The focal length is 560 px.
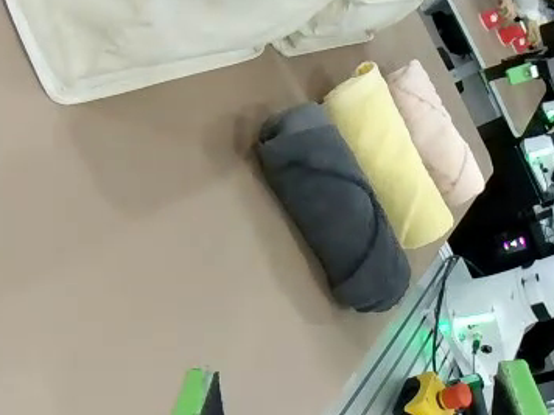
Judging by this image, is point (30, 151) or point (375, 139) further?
point (375, 139)

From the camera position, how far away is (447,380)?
3.060 feet

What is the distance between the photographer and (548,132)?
1.92m

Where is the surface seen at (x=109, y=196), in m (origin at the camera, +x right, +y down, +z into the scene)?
(-0.121, -0.008, 0.395)

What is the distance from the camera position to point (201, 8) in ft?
1.19

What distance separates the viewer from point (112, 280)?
0.37 metres

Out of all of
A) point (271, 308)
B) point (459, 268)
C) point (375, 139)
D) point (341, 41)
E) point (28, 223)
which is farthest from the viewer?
point (459, 268)

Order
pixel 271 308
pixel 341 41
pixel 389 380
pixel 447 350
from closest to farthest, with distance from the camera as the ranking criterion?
pixel 271 308 < pixel 341 41 < pixel 389 380 < pixel 447 350

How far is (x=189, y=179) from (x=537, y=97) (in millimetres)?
2358

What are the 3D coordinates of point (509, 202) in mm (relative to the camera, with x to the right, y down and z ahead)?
(857, -22, 1964)

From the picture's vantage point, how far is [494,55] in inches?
77.37

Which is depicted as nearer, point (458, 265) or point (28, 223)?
point (28, 223)

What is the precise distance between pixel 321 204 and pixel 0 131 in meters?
0.28

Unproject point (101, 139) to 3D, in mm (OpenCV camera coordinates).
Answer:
(-131, -51, 407)

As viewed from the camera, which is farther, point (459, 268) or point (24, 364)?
point (459, 268)

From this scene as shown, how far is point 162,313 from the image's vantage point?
39.3 centimetres

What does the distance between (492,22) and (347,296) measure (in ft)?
6.30

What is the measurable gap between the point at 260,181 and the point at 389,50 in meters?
0.47

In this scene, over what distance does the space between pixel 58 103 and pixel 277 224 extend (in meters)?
0.23

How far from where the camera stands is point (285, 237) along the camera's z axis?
0.52 meters

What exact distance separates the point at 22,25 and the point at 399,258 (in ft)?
1.25

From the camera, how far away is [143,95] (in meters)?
0.45

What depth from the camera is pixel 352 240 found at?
1.647 feet
